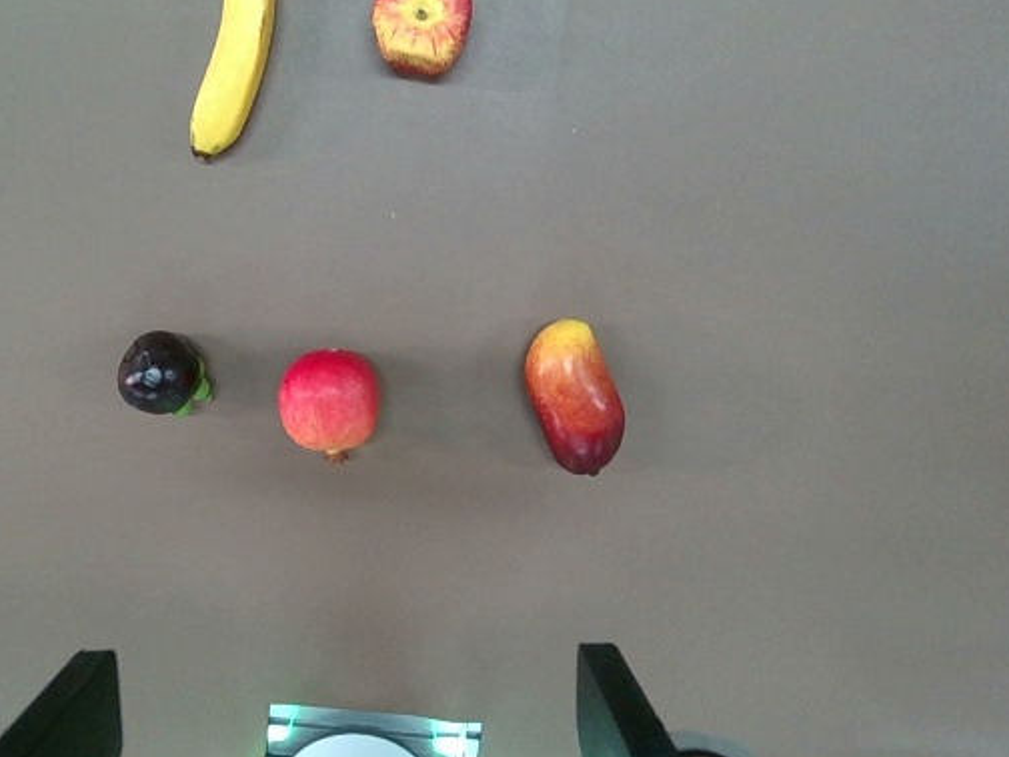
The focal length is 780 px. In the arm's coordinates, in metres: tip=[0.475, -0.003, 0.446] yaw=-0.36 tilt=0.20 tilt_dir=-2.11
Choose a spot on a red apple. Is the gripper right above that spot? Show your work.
Red apple: at (421, 21)
Spot straight below the gripper: (408, 286)
Offset right in the picture ~ 0.013 m
Offset up in the picture ~ 0.182 m
Picture right, in the arm's axes = (cos(yaw), sin(yaw)) = (cos(-0.36), sin(-0.36)) = (0.936, -0.352)
Picture up, in the arm's axes = (-sin(yaw), cos(yaw)) = (0.352, 0.936)
Move = offset right * picture right + offset up * picture up = 0.013 * (0.936, -0.352) + 0.182 * (0.352, 0.936) = (0.076, 0.166) m
Goal = tip + move = (0.475, -0.003) + (0.076, 0.166) = (0.551, 0.163) m
Length of the move = sqrt(0.076**2 + 0.166**2) = 0.183 m
Lined up (within 0.02 m)? 0.183 >= 0.02, so no
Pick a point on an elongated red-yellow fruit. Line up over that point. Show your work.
Elongated red-yellow fruit: at (571, 387)
Spot straight below the gripper: (408, 286)
Offset right in the picture ~ 0.118 m
Offset up in the picture ~ -0.068 m
Picture right, in the arm's axes = (cos(yaw), sin(yaw)) = (cos(-0.36), sin(-0.36)) = (0.936, -0.352)
Picture up, in the arm's axes = (-sin(yaw), cos(yaw)) = (0.352, 0.936)
Move = offset right * picture right + offset up * picture up = 0.118 * (0.936, -0.352) + (-0.068) * (0.352, 0.936) = (0.087, -0.105) m
Goal = tip + move = (0.475, -0.003) + (0.087, -0.105) = (0.562, -0.108) m
Length of the move = sqrt(0.087**2 + (-0.105)**2) = 0.136 m
Lined up before the move (within 0.02 m)? 0.136 >= 0.02, so no
